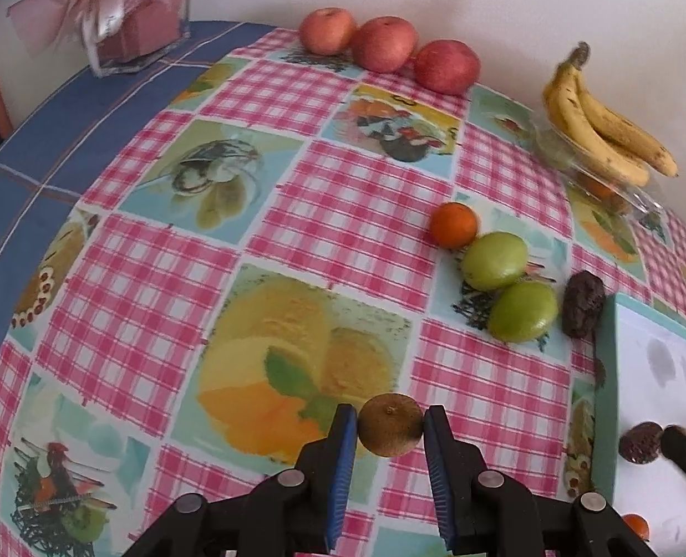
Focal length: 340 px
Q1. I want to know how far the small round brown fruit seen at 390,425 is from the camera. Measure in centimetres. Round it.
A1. About 11 centimetres.

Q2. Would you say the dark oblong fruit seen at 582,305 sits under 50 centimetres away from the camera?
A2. Yes.

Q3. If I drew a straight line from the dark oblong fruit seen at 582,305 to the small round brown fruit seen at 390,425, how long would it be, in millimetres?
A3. About 193 millimetres.

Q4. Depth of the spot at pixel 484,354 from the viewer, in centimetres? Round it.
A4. About 20 centimetres.

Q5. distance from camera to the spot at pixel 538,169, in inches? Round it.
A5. About 12 inches.

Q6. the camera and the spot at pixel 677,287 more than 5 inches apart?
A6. Yes.

